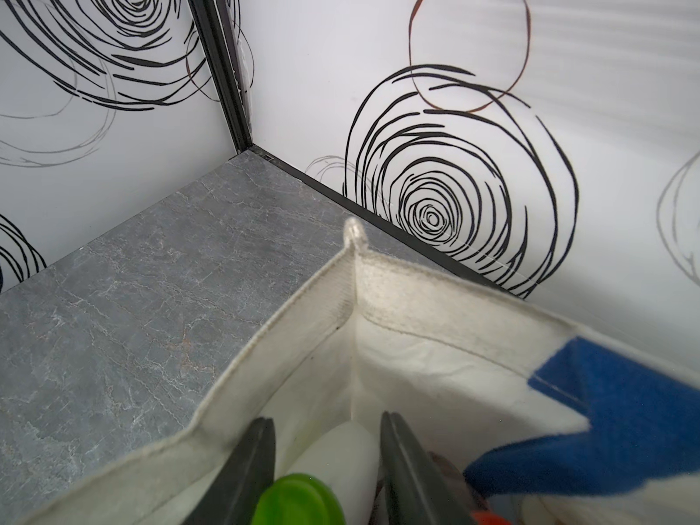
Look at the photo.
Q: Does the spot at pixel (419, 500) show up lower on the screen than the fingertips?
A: yes
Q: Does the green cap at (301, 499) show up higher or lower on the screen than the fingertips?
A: lower
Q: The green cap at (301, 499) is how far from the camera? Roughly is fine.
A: approx. 7 centimetres
